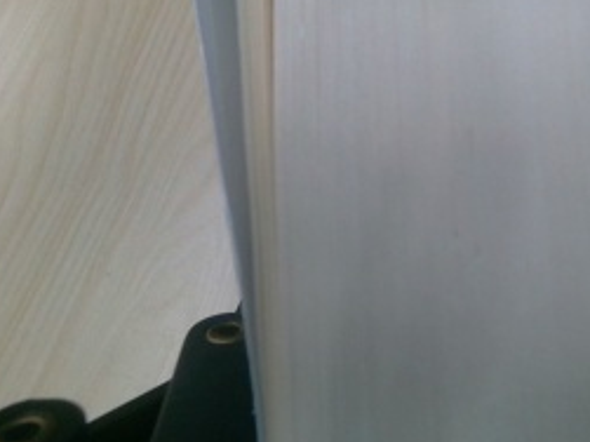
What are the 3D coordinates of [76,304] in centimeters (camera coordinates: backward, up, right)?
(-29.5, -4.6, -11.8)

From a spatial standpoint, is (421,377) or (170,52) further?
(170,52)

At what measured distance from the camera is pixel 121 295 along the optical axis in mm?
295

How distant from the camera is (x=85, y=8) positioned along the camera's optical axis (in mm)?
335

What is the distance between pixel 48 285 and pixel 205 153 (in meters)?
0.11

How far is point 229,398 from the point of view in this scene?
2.75 inches

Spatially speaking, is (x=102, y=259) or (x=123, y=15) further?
(x=123, y=15)

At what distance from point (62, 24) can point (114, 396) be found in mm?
226

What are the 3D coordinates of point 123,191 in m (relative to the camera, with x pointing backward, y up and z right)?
(-0.308, 0.017, -0.098)

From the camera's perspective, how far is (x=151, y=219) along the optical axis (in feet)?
0.99

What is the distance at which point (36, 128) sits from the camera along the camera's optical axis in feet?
1.05

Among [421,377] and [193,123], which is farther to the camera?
[193,123]

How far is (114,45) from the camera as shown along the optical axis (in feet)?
1.08

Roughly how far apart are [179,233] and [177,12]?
14.2 centimetres

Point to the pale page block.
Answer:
(468, 226)

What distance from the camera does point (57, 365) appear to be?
0.948 ft

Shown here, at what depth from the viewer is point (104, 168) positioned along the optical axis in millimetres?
312

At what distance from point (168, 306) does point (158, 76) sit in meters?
0.14
